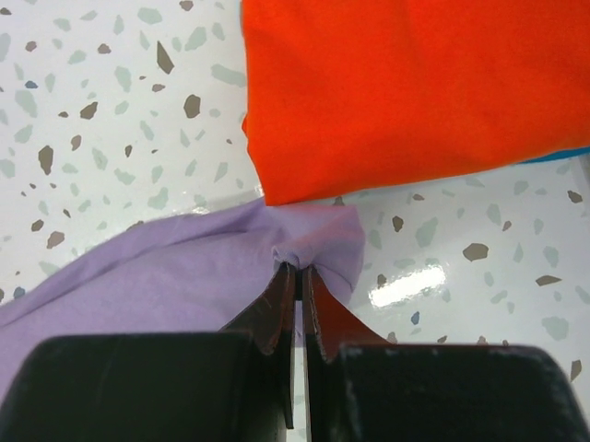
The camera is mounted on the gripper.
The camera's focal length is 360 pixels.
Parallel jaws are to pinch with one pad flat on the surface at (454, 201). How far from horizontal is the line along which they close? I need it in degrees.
90

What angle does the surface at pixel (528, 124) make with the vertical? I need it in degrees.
73

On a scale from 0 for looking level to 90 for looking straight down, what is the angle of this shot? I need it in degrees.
81

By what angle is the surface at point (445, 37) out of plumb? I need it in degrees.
86

